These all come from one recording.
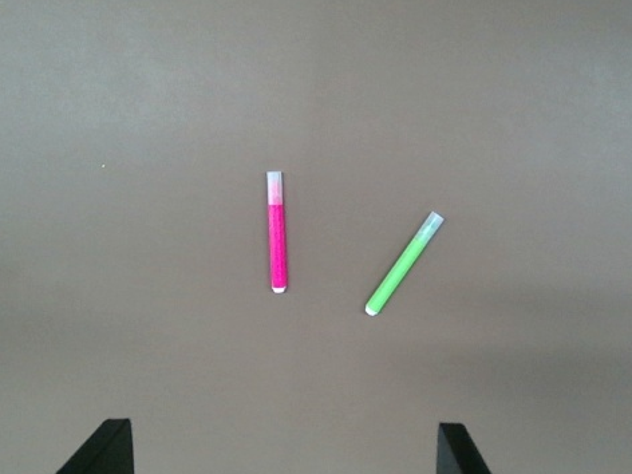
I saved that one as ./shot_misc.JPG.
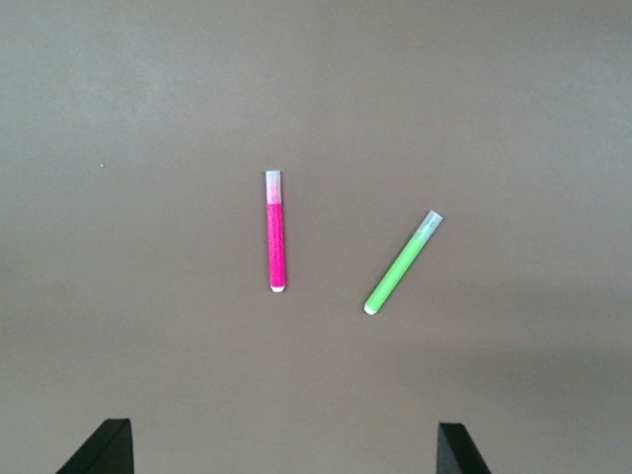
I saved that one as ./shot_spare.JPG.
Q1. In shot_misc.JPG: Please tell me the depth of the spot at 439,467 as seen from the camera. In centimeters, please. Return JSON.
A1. {"value_cm": 14.3}

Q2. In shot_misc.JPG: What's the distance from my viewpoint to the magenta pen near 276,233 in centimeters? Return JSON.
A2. {"value_cm": 56.7}

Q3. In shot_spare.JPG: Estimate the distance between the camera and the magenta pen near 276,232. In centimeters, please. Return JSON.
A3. {"value_cm": 56.7}

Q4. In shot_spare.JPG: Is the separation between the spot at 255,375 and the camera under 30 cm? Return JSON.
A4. {"value": false}

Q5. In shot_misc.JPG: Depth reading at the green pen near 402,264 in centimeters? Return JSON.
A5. {"value_cm": 56.3}

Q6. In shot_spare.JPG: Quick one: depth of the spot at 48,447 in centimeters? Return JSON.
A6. {"value_cm": 62.7}

